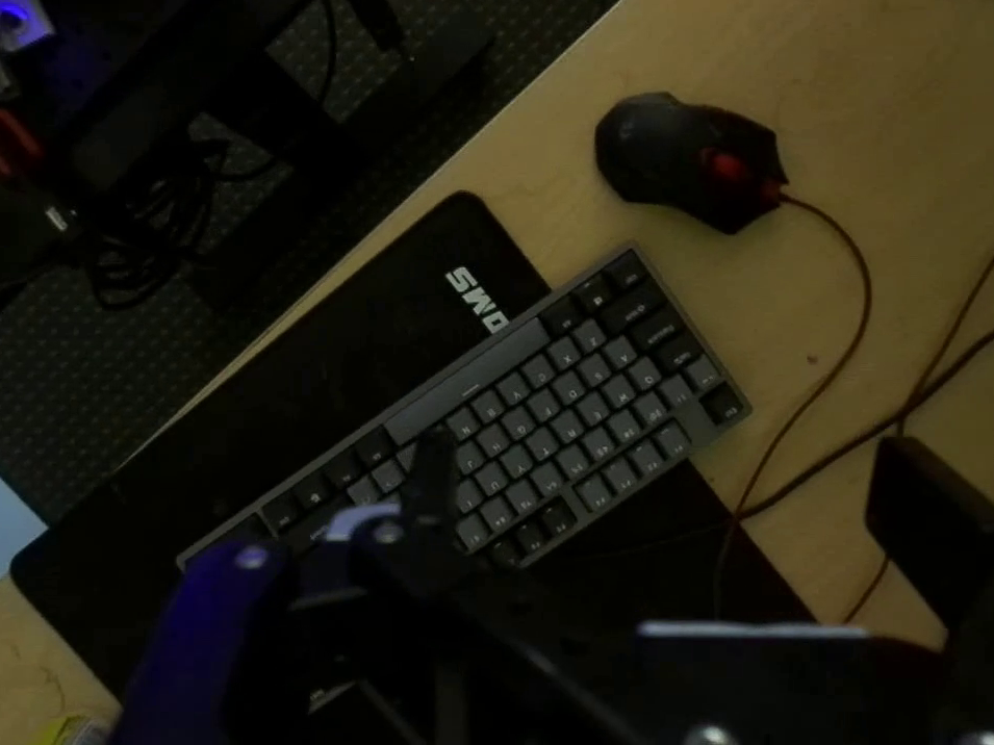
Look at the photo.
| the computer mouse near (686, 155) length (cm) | 12 |
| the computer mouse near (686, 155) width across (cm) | 6 |
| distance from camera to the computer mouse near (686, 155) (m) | 0.46 |
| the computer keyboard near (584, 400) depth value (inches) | 19 |
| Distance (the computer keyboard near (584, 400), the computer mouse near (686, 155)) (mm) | 160 |
